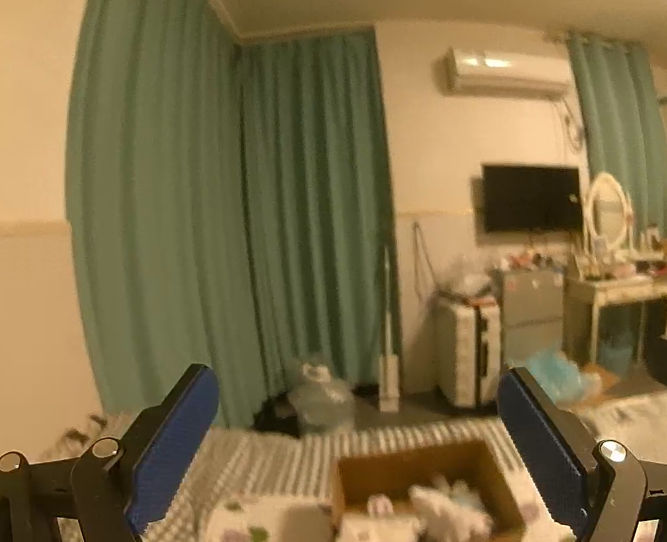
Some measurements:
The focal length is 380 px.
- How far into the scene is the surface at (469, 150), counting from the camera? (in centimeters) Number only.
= 219.8
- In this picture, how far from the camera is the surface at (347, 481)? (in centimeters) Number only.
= 48.6
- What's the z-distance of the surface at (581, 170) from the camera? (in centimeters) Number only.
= 212.7
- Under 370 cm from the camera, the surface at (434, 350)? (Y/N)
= Y
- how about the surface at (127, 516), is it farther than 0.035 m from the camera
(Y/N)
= Y
